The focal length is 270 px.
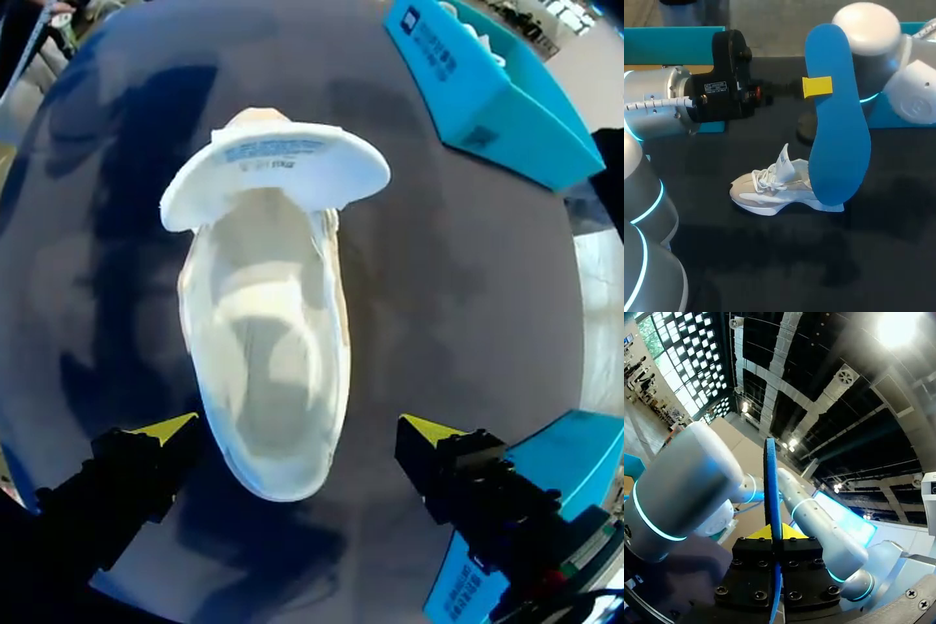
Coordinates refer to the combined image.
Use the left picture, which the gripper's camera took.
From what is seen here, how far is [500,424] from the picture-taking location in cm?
26.8

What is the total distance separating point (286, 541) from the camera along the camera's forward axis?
21.6 centimetres

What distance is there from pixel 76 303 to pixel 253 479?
0.239m

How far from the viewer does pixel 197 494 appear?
0.206m

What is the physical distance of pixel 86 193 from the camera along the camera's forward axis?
0.202 meters

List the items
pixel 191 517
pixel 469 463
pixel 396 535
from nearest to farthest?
pixel 469 463 → pixel 191 517 → pixel 396 535

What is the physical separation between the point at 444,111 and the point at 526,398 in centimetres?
39.6

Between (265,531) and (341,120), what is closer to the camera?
(265,531)

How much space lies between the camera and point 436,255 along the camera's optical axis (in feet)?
0.858

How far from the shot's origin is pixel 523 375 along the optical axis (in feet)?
0.913

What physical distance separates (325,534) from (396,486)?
95 mm

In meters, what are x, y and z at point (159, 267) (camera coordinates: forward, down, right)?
(0.214, -0.041, -0.135)

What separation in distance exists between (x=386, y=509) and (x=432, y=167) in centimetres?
39.4

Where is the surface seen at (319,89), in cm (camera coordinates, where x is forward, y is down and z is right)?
(25.4, -27.5, 1.2)

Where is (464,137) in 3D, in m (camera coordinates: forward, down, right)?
(0.250, -0.218, 0.192)

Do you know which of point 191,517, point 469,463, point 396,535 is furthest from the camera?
point 396,535

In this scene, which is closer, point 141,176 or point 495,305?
point 141,176

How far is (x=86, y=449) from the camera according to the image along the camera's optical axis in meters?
0.185

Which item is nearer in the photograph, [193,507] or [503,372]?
[193,507]

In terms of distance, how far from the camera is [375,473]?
23.6 cm

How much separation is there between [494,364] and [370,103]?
1.155 feet

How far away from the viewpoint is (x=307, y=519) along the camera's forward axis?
0.222 meters

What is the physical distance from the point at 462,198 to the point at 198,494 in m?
0.435
